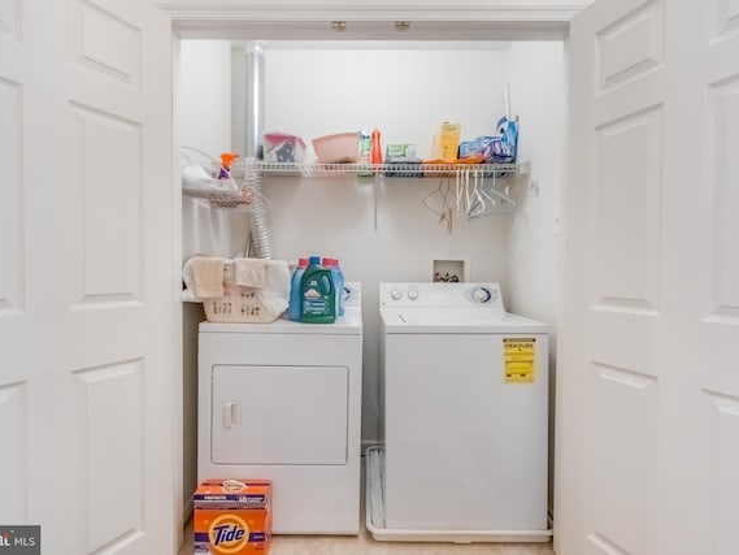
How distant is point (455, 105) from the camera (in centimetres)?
245

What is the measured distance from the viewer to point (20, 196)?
1034 millimetres

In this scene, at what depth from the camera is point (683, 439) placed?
1.09 m

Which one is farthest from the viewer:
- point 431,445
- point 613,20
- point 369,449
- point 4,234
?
point 369,449

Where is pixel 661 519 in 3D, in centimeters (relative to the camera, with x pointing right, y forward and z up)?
(88, 114, -73)

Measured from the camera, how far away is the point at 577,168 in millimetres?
1398

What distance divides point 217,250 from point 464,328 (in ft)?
4.74

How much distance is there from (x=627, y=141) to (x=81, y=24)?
5.75 ft

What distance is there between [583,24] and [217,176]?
165cm

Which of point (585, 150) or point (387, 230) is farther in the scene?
point (387, 230)

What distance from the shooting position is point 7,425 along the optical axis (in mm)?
1017

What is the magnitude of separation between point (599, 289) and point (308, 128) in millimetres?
1936

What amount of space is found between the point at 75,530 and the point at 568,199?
201 centimetres

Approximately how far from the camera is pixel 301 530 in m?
1.63

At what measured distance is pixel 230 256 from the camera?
236 centimetres

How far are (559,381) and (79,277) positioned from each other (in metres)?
1.77

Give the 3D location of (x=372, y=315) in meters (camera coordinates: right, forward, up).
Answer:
(0.02, 2.50, -0.25)

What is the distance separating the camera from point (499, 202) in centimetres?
239

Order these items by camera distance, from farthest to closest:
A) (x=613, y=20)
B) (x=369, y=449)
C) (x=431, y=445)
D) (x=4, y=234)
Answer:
(x=369, y=449), (x=431, y=445), (x=613, y=20), (x=4, y=234)

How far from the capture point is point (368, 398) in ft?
8.02

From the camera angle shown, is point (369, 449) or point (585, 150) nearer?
point (585, 150)

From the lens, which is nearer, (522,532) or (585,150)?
(585,150)

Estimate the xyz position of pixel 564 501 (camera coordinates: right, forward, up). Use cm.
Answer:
(77, 149, -88)
